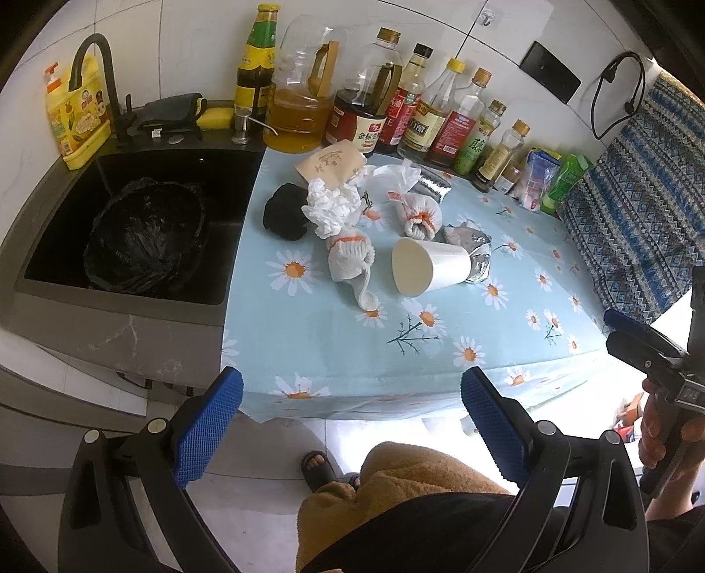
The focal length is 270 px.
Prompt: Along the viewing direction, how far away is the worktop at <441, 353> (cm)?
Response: approximately 31.6 cm

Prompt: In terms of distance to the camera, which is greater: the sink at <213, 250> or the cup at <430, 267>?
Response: the sink

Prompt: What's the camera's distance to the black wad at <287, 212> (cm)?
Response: approximately 30.3 cm

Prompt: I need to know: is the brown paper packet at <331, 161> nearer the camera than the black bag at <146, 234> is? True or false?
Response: true

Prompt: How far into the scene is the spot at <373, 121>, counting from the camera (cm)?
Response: approximately 39.1 cm

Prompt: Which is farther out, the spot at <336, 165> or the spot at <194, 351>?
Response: the spot at <336, 165>

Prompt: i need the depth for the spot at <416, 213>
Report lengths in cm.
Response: approximately 37.8 cm

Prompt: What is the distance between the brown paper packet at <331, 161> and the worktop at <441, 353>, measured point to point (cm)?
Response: approximately 29.1 cm

